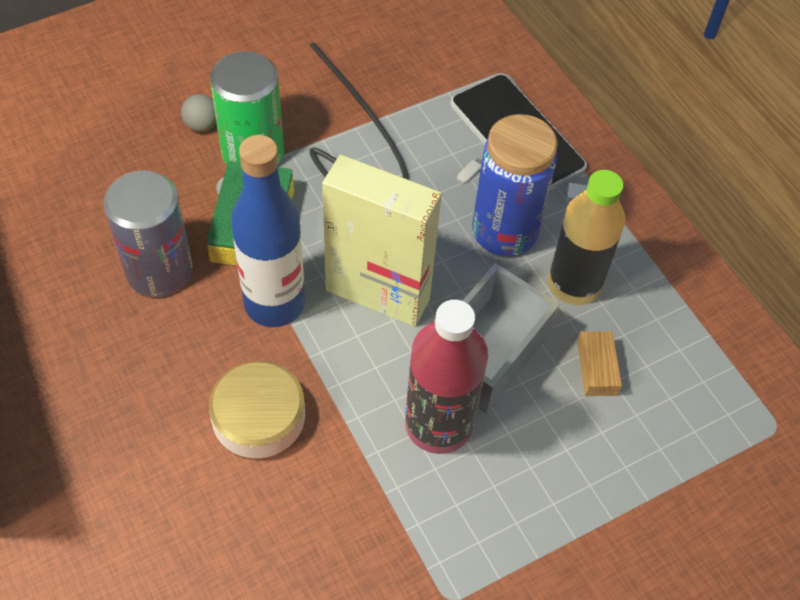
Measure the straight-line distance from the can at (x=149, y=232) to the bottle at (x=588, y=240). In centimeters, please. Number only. 39.5
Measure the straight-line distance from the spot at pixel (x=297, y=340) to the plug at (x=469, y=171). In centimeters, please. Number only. 26.9
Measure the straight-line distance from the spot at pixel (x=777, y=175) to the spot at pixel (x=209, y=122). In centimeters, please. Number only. 145.9
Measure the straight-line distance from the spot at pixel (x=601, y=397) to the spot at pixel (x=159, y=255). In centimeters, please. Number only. 43.3
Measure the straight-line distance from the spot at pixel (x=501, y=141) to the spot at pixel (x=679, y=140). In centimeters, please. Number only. 138.9
